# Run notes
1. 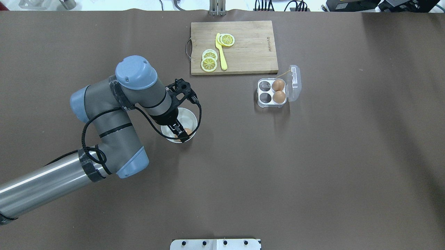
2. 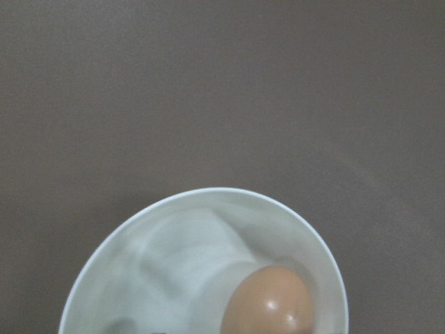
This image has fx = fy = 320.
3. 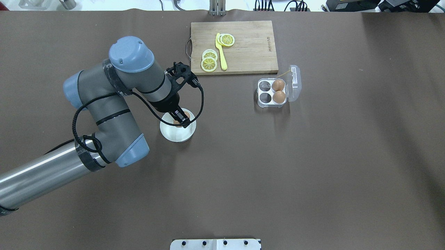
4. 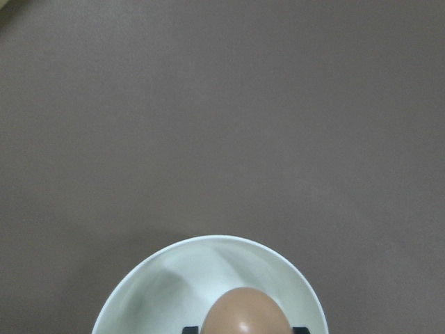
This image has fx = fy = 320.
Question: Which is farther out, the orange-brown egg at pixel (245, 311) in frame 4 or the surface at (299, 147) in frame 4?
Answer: surface at (299, 147) in frame 4

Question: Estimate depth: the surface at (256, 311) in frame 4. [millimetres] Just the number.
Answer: 140

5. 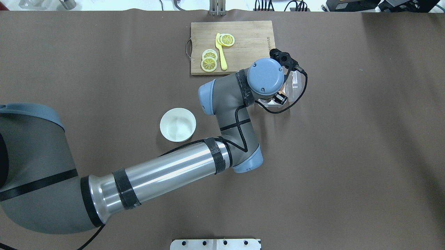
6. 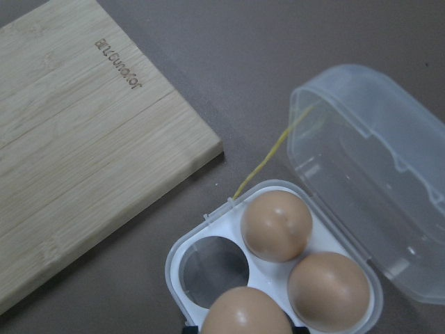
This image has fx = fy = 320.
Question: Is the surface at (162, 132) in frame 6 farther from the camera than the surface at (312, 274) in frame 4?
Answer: yes

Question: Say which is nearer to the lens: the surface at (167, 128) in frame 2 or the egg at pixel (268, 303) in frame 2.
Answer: egg at pixel (268, 303) in frame 2

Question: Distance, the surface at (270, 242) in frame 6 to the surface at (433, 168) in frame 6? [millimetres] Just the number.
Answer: 99

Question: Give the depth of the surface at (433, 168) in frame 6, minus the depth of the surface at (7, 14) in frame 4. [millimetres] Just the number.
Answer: -97

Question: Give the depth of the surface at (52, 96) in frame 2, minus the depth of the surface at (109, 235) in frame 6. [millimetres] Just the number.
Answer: -72

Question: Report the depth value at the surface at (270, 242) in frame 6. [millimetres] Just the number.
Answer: 180

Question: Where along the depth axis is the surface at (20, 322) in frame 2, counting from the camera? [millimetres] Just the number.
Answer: 159

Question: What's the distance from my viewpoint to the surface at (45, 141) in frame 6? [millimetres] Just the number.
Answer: 258

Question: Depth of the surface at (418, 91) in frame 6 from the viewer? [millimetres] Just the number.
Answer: 272

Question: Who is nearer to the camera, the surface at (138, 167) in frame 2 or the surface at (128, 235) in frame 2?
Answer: surface at (128, 235) in frame 2

